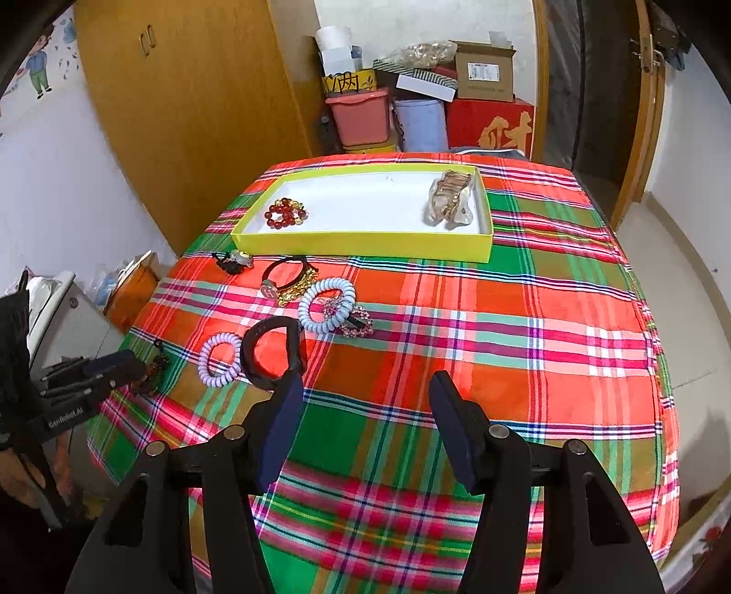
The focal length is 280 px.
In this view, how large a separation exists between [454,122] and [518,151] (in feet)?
0.910

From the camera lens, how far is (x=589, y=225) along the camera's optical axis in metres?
0.256

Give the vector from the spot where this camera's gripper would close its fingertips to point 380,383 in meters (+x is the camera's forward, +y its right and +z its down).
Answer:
(0.062, 0.011, 0.017)

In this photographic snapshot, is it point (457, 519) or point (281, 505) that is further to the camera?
point (281, 505)

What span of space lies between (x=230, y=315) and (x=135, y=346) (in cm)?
15.0

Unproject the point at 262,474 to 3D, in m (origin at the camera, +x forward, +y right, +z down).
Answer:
(0.065, -0.028, 0.047)

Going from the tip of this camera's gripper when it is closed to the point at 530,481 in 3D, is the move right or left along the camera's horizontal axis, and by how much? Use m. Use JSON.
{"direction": "right", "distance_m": 0.042}

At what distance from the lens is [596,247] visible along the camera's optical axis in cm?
23.1

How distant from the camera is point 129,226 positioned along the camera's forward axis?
848 mm

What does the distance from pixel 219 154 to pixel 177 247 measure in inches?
22.76

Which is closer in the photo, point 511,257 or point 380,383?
point 380,383

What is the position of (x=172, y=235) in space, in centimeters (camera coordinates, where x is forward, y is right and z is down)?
(102.1, -85.6, -32.2)

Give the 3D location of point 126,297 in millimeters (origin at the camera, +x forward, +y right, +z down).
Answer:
(666, -765, -30)

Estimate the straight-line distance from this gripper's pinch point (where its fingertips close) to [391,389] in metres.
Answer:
0.064

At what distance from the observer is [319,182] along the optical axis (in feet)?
1.230

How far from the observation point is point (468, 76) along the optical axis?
0.747 metres

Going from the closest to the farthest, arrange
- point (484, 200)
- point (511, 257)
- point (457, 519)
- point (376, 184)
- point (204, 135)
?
point (457, 519), point (511, 257), point (484, 200), point (376, 184), point (204, 135)

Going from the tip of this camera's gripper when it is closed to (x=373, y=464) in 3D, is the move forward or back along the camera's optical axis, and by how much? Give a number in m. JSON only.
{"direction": "forward", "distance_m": 0.027}

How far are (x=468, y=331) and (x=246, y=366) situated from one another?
17.3 centimetres

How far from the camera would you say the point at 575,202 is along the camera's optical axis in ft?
0.940

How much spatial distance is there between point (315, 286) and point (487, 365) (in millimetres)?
157

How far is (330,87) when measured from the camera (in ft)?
2.571

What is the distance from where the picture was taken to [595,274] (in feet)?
0.688

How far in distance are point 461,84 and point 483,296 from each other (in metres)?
1.044

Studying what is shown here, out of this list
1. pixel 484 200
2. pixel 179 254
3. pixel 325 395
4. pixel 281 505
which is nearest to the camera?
pixel 281 505

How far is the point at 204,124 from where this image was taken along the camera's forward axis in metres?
0.635

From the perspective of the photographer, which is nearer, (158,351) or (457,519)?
(457,519)
